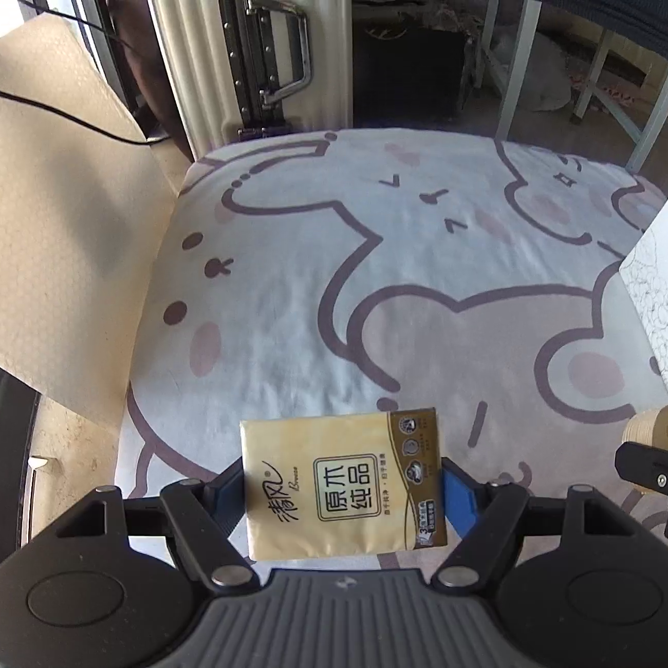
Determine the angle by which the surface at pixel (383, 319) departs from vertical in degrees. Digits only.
90
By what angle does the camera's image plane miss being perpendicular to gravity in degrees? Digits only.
31
